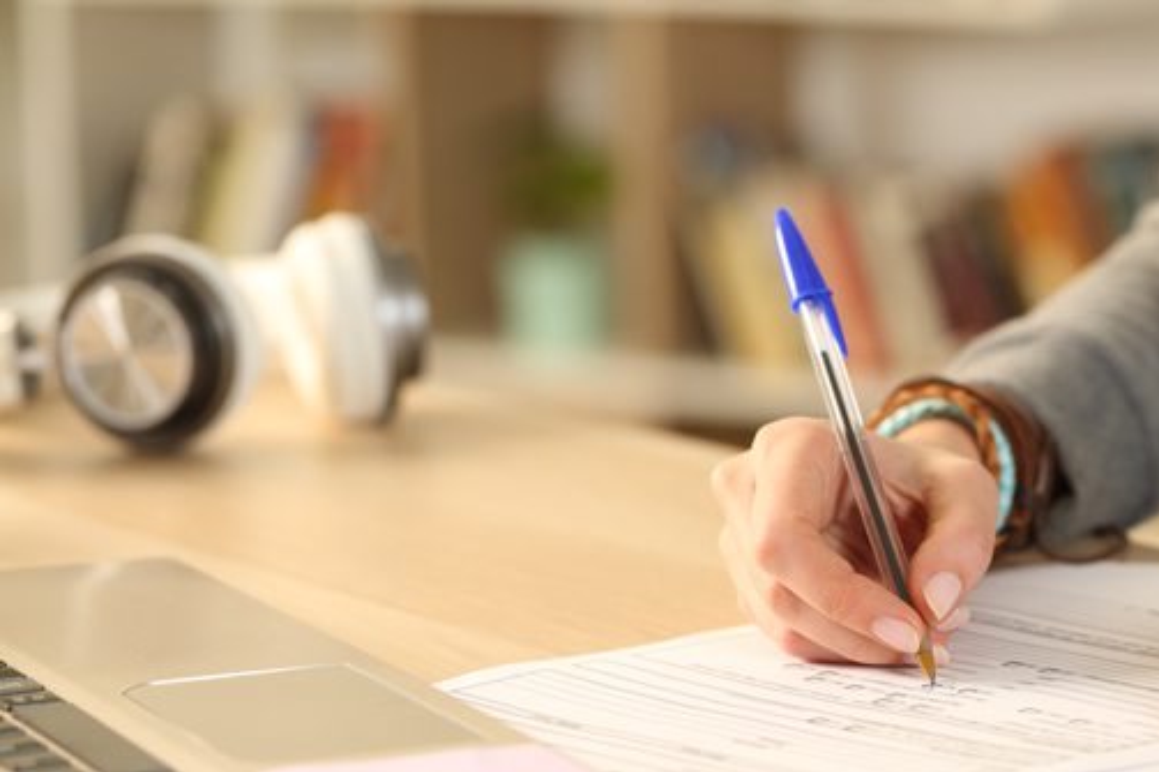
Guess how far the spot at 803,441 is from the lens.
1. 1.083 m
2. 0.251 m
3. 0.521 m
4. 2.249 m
1
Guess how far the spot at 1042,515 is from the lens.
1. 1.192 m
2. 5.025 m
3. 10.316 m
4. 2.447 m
1
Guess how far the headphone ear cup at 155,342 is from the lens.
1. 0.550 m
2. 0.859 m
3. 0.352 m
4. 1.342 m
4
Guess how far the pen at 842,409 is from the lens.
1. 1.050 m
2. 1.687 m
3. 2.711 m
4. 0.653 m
1
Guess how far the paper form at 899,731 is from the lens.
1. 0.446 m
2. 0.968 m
2
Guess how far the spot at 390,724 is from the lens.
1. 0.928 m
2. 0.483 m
1
